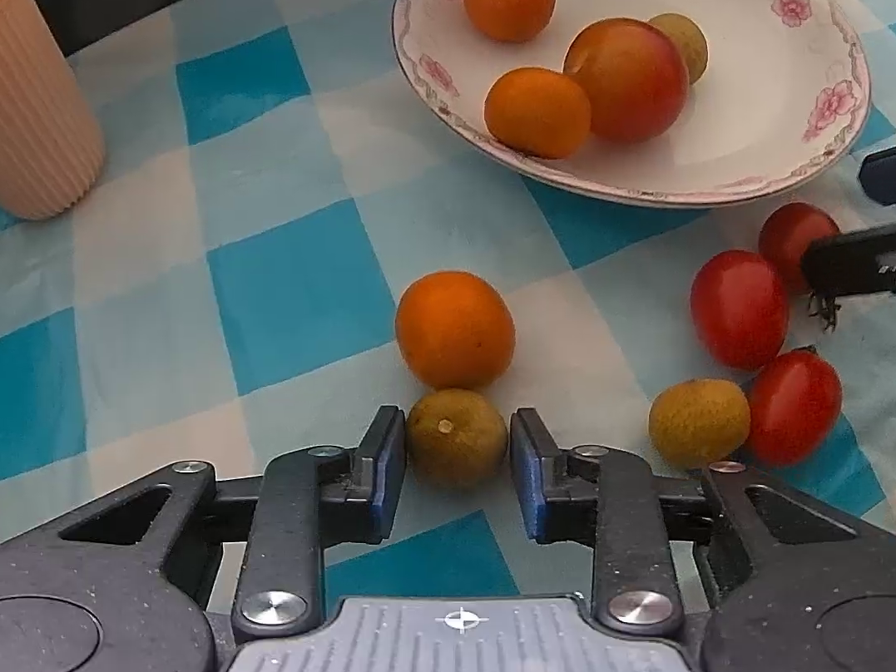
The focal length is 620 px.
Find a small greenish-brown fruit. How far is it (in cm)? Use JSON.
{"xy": [457, 437], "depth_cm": 14.5}
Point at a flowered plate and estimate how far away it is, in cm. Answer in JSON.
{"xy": [779, 135], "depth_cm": 20.7}
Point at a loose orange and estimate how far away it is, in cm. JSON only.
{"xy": [455, 331], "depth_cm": 16.0}
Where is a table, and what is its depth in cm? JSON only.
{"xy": [264, 269], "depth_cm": 20.4}
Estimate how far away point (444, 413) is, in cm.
14.9
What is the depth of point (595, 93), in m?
0.19
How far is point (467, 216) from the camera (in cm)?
21.0
